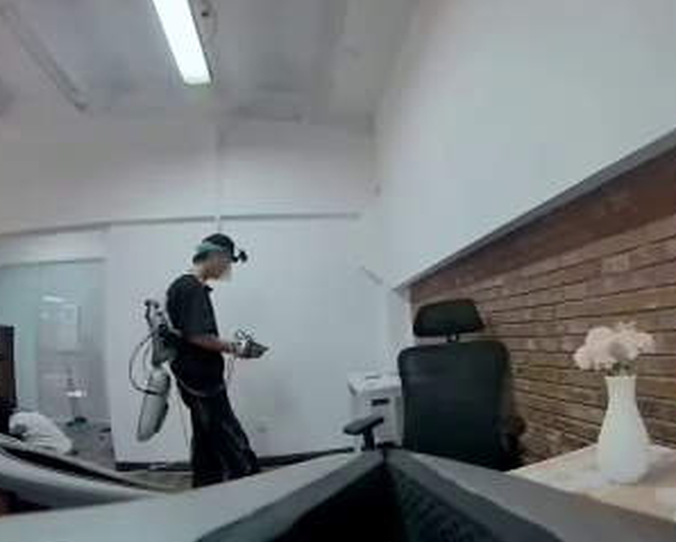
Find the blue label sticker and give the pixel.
No blue label sticker in view.
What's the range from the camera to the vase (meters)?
0.4 m.
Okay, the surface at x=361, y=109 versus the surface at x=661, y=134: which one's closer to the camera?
The surface at x=661, y=134.
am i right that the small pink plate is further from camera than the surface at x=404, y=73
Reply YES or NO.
Small pink plate not visible.
